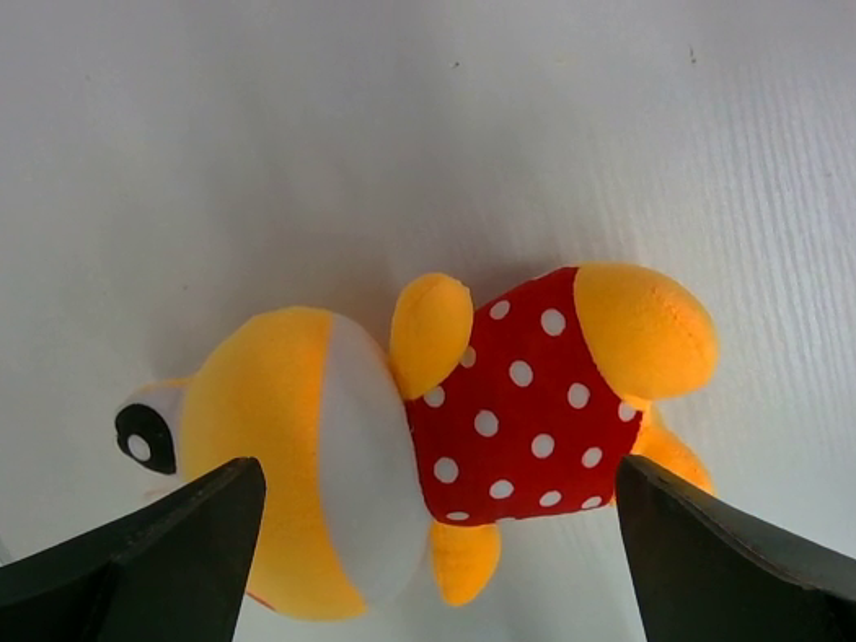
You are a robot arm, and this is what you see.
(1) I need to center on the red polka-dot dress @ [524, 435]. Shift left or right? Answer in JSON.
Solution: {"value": "right"}
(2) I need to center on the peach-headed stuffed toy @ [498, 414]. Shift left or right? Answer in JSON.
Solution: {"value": "right"}
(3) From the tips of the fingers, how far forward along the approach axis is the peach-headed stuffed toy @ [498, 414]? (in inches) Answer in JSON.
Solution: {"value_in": 1.6}
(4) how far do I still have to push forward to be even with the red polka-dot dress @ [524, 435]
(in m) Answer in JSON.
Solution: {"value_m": 0.037}
